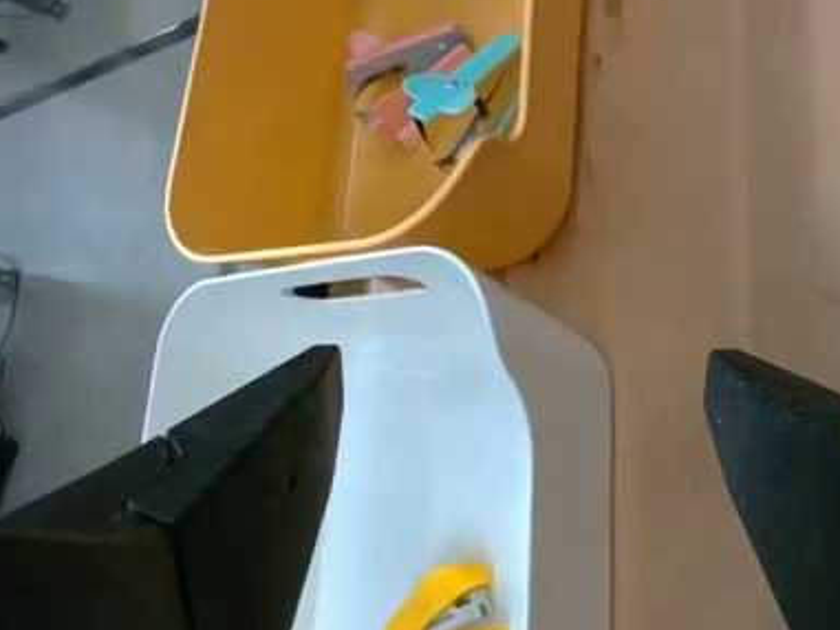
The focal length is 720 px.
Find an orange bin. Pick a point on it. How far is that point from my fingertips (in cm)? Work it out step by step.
Where the fingertips would meet: pixel (544, 386), depth: about 11.0 cm
Orange bin: pixel (300, 80), depth: about 31.5 cm
Forward = object depth - fingertip depth = 31.5 - 11.0 = 20.5 cm
Right of the fingertips: about -8.9 cm
Down from the fingertips: about -9.9 cm
Total distance = sqrt(forward^2 + right^2 + down^2) = sqrt(20.5^2 + (-8.9)^2 + (-9.9)^2) = 24.4 cm
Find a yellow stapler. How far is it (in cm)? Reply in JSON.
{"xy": [442, 615], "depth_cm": 22.7}
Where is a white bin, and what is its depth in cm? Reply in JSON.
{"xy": [433, 413], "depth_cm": 26.7}
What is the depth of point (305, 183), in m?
0.310
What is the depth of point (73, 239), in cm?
239.1
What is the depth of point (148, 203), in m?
2.135
